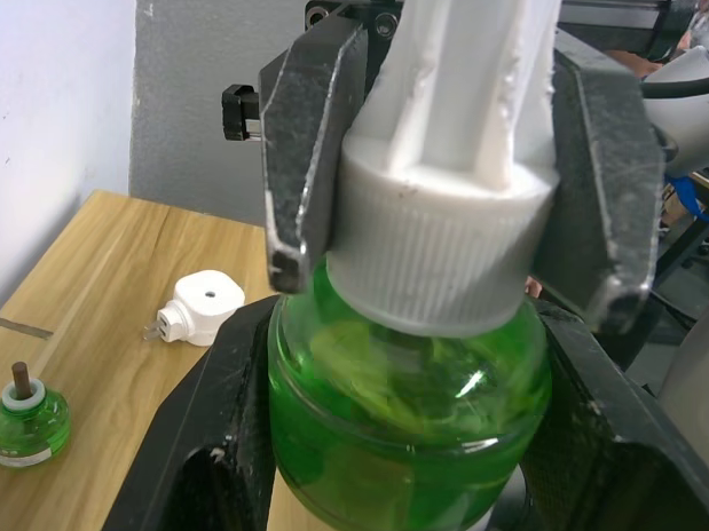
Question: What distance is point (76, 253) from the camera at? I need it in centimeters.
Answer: Roughly 44.7 cm from the viewpoint.

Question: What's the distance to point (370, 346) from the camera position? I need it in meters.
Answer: Estimated at 0.059 m.

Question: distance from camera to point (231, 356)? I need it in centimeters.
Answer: That's 6.7 cm.

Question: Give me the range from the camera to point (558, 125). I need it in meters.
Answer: 0.059 m.

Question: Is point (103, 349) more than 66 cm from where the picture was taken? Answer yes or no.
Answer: no

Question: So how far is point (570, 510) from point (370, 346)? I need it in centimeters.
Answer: Somewhere around 3.8 cm.

